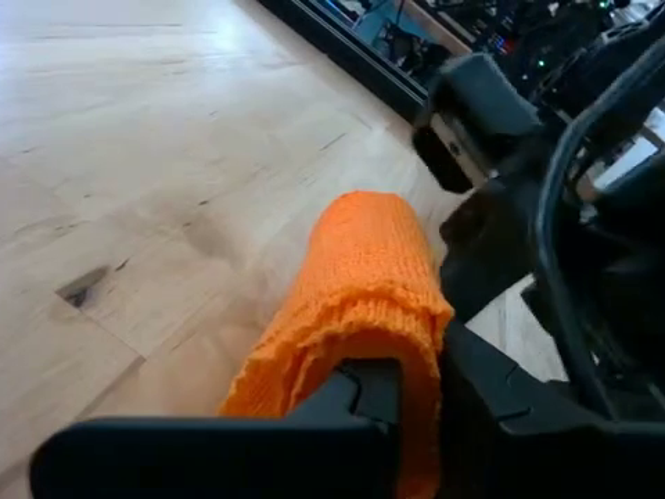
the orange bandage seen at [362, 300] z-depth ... 3.3 in.
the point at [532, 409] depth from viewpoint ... 2.3 in.
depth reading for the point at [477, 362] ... 2.9 in.
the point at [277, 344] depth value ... 3.3 in.
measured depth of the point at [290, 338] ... 3.2 in.
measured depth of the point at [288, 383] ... 3.2 in.
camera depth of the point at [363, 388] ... 2.6 in.
